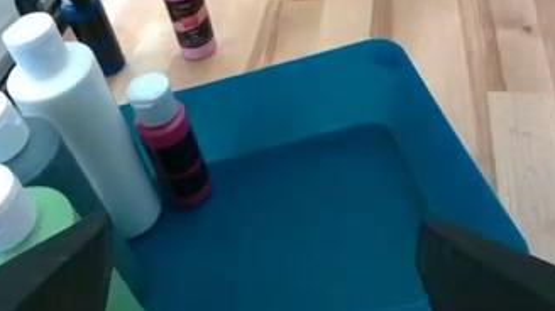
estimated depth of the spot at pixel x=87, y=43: 468 millimeters
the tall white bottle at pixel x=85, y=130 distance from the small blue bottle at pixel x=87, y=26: 203 millimeters
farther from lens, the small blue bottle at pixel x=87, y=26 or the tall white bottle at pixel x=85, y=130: the small blue bottle
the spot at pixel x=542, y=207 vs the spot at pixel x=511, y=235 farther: the spot at pixel x=542, y=207
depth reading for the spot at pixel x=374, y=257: 339 millimeters
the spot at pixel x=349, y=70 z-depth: 377 millimeters
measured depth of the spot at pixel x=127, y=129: 329 millimeters
